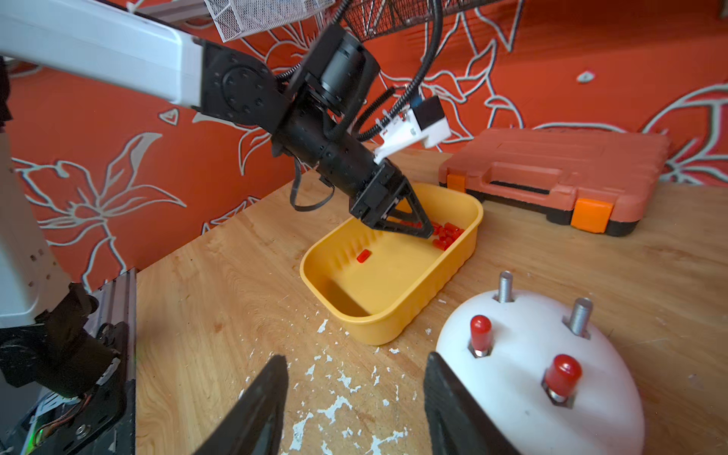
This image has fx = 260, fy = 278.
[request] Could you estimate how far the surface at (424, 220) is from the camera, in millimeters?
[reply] 325 mm
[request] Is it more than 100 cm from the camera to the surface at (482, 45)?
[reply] No
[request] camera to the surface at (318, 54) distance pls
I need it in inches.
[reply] 9.5 in
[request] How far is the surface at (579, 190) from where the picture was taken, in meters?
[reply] 0.329 m
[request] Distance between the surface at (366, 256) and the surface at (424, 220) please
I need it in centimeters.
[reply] 13.1 cm
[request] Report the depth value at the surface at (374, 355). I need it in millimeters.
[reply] 294 mm
